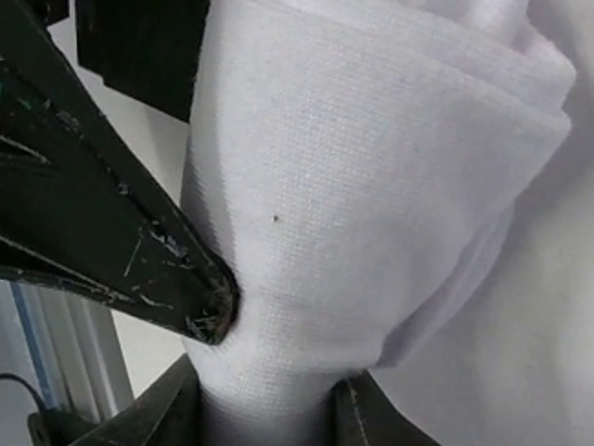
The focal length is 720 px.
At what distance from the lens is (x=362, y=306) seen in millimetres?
110

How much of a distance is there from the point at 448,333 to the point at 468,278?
0.03m

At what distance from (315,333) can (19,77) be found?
0.183ft

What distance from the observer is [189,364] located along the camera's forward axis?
0.430 ft

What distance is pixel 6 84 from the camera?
102 millimetres

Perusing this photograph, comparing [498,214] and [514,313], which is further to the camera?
[514,313]

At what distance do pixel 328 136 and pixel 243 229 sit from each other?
0.02 meters

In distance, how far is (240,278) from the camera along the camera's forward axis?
111mm

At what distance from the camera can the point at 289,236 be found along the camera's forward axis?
10.5 cm

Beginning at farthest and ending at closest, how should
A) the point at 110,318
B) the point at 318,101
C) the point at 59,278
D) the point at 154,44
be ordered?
the point at 110,318 > the point at 154,44 > the point at 59,278 > the point at 318,101

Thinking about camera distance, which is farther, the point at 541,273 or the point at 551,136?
the point at 541,273

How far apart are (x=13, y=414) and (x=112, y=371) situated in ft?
0.44

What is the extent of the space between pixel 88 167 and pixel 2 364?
0.989ft

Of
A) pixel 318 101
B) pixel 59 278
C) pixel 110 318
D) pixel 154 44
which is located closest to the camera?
pixel 318 101

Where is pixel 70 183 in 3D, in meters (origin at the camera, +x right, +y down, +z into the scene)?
(-0.034, -0.006, 0.109)

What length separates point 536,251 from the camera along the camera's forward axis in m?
0.13

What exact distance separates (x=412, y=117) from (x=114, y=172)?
0.141ft

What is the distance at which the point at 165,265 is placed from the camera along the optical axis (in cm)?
11.0

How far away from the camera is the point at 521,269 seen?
134 millimetres

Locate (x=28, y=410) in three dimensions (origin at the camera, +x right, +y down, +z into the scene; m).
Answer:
(-0.136, 0.095, 0.355)

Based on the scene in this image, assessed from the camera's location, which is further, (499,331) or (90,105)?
(499,331)

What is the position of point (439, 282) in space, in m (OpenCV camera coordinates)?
(0.023, 0.010, 0.116)

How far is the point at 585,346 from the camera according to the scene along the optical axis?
0.13m
